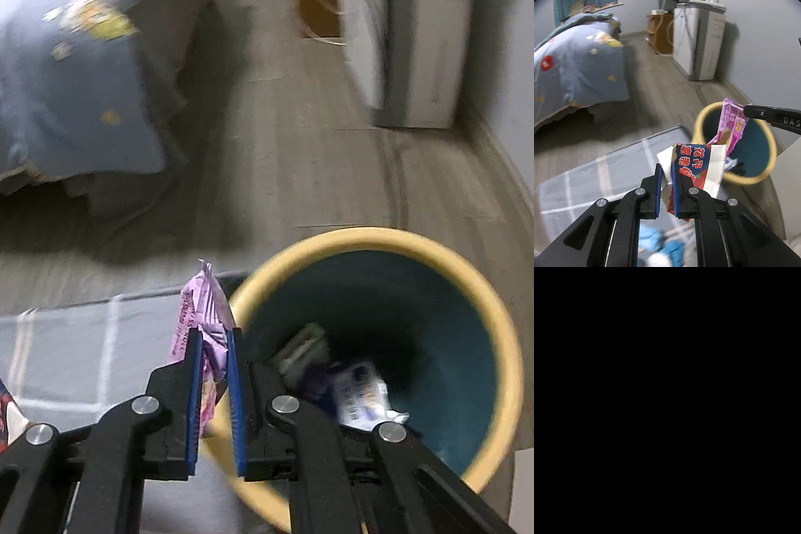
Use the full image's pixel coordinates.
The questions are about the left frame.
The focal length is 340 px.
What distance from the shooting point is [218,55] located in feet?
3.680

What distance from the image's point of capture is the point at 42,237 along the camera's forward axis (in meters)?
0.709

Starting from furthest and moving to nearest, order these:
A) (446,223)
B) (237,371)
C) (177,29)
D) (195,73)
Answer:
1. (195,73)
2. (177,29)
3. (446,223)
4. (237,371)

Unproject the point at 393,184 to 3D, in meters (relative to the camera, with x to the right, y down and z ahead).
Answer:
(0.274, -0.170, 0.679)

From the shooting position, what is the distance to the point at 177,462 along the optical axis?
6.3cm

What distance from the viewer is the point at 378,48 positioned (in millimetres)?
611

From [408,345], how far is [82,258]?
0.646 metres

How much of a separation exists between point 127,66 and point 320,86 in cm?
68.2

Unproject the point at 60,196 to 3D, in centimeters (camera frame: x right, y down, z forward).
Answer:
(-54.9, -19.0, 77.9)

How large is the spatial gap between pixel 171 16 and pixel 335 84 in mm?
543

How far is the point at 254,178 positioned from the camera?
0.726m

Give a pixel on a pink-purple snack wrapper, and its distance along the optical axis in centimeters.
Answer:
(203, 305), 13.8 centimeters

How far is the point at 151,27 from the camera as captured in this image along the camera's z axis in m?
0.648

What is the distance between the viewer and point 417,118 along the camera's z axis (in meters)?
0.749

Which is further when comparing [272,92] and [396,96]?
[272,92]

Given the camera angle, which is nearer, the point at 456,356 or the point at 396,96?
the point at 456,356

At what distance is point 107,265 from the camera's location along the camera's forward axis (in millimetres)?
644

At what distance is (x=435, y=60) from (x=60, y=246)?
98.2 cm
